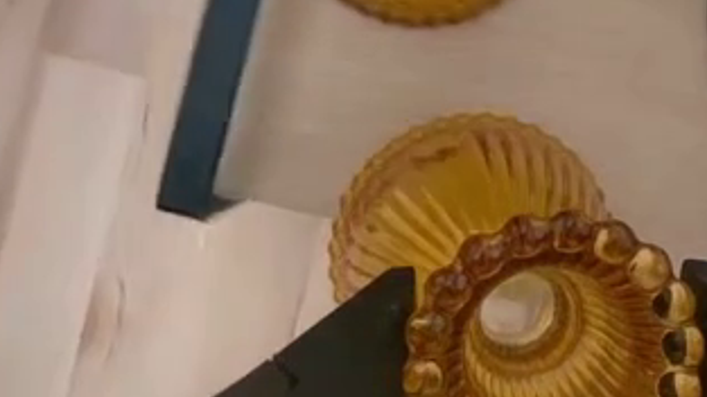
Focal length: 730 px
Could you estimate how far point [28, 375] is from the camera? 15 inches.
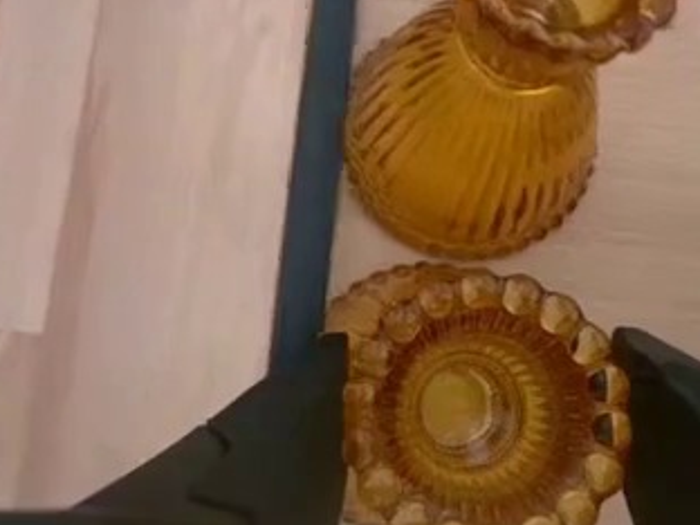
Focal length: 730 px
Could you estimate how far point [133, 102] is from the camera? 14 inches.
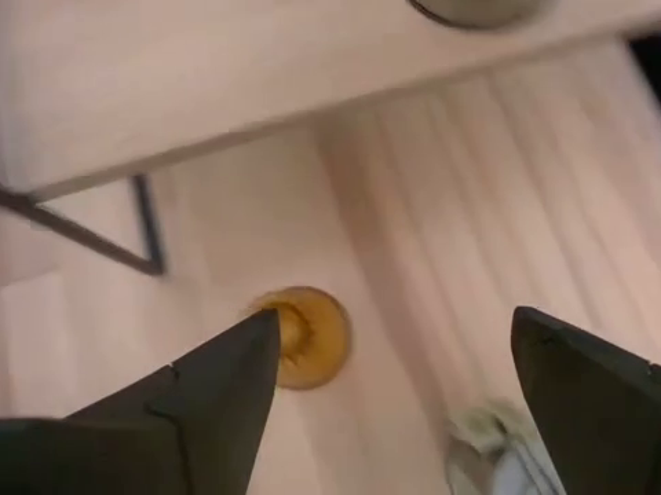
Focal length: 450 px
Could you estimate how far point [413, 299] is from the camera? 12 inches.
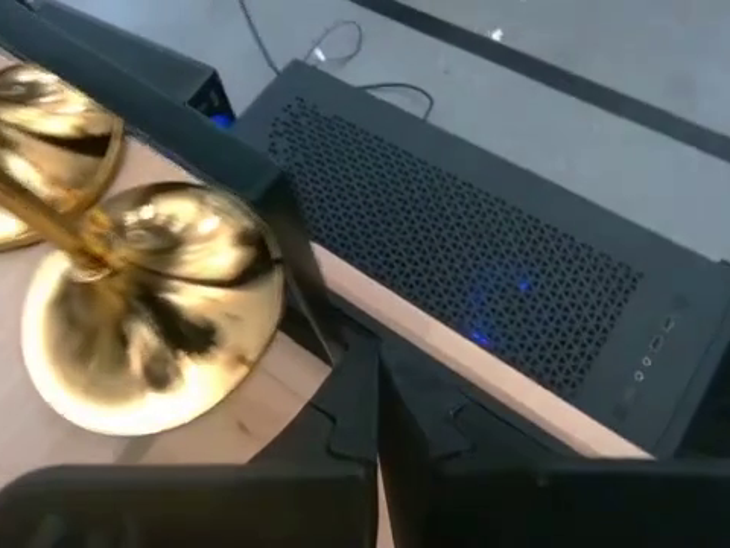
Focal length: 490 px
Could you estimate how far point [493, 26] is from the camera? 57 inches.
